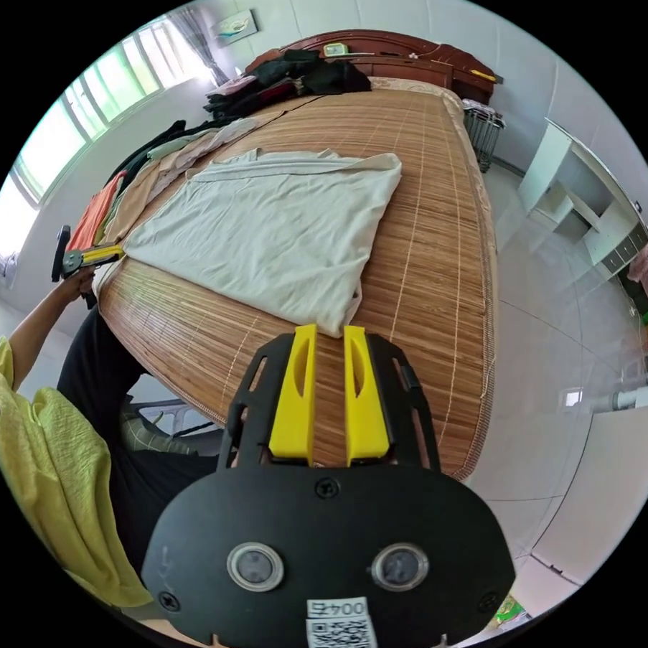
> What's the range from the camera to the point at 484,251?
217 millimeters.
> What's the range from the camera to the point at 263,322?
204 millimeters.
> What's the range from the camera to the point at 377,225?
241 millimeters.
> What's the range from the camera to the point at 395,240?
242 millimeters.
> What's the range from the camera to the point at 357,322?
195 millimeters.
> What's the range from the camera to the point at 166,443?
263 millimeters.
